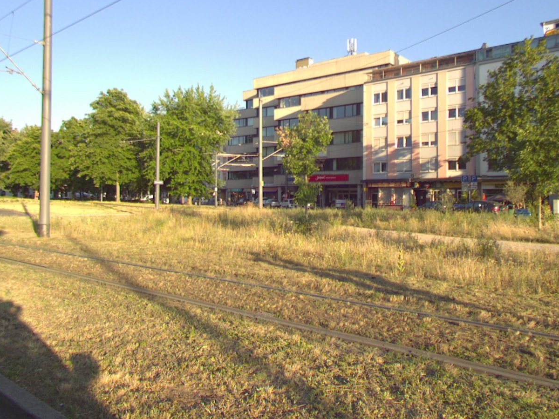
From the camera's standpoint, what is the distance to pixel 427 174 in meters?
55.5

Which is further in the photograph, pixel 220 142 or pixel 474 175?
pixel 220 142

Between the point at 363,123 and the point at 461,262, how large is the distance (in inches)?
2058

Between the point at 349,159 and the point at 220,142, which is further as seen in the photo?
the point at 349,159

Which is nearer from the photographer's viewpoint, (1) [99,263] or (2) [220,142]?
(1) [99,263]

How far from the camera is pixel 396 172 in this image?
58213 mm

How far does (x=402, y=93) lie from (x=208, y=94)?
25.5m

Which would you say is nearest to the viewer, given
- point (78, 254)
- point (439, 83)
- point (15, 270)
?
point (15, 270)

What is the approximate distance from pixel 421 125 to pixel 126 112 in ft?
134

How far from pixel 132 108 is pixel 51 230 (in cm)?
5143

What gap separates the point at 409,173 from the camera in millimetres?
57127

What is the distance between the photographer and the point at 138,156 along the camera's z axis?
68447 millimetres

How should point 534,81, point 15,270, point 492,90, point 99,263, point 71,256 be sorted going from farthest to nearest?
point 492,90
point 534,81
point 71,256
point 99,263
point 15,270

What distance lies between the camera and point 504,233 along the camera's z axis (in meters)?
17.2

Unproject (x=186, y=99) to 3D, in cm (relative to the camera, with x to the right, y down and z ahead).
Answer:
(-1243, -1420, 6085)

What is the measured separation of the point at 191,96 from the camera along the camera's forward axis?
58.9m

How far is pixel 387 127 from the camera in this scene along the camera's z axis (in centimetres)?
5873

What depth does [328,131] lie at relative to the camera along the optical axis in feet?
55.7

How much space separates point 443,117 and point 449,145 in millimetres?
3246

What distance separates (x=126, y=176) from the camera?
67.6 meters

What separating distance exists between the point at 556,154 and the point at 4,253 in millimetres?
18094

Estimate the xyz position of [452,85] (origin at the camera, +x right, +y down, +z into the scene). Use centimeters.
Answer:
(2005, -1395, 5339)

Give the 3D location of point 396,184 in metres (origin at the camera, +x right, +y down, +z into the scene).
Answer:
(14.59, -3.12, 57.96)
